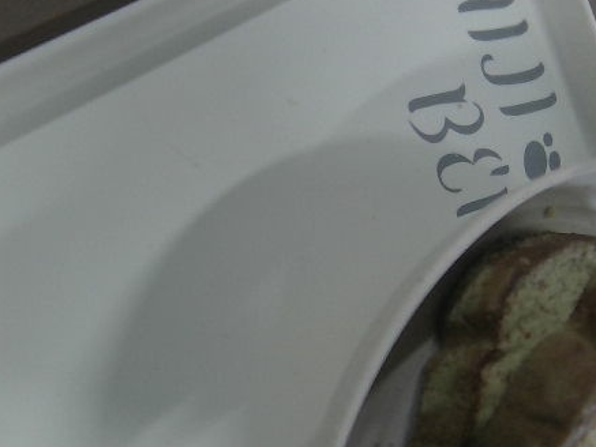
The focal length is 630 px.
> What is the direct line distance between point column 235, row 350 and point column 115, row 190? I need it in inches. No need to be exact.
~2 inches
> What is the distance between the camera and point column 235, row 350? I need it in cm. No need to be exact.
Estimated at 18 centimetres.
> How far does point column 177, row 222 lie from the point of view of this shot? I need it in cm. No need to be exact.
17 centimetres or so.
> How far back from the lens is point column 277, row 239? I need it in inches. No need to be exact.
About 7 inches from the camera.
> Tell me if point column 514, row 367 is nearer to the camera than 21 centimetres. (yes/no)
yes
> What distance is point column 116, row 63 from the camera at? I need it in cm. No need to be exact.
Close to 16 centimetres.
